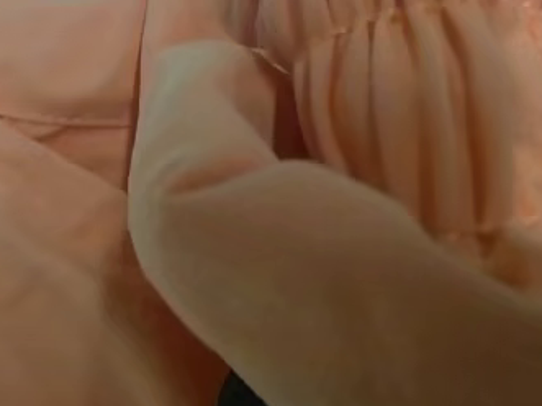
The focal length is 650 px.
What's the z-distance of the surface at x=326, y=351 from the camera? -> 7.3 centimeters
How much distance lies between the surface at x=297, y=285 and the surface at x=393, y=130, point to point? -> 2.1 centimeters
Depth of the surface at x=513, y=300 from the viewer? -> 7.2 centimeters
depth of the surface at x=505, y=297 -> 7.2 centimeters
For this image, determine the depth of the surface at x=393, y=130. -> 6.9 centimeters
Estimate how far from the lens the surface at x=297, y=285 is. -> 7.4 centimeters
What's the depth of the surface at x=439, y=269 in this frame? -> 7.4 centimeters
Distance from the surface at x=326, y=351 to the surface at x=505, y=297? -> 2.1 centimeters
